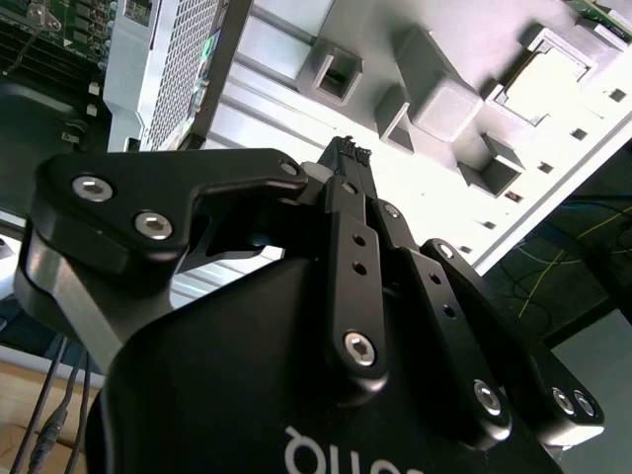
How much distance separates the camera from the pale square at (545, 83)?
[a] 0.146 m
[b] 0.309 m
[b] 0.309 m
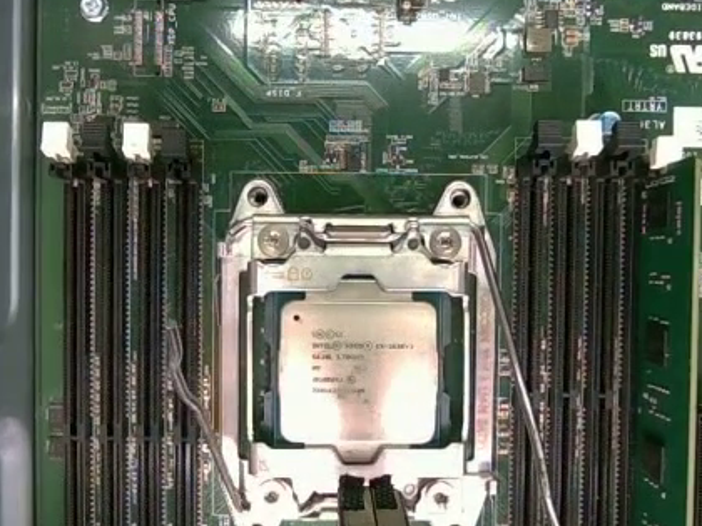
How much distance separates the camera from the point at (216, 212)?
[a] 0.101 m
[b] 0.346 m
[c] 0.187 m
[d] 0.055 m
[c] 0.187 m
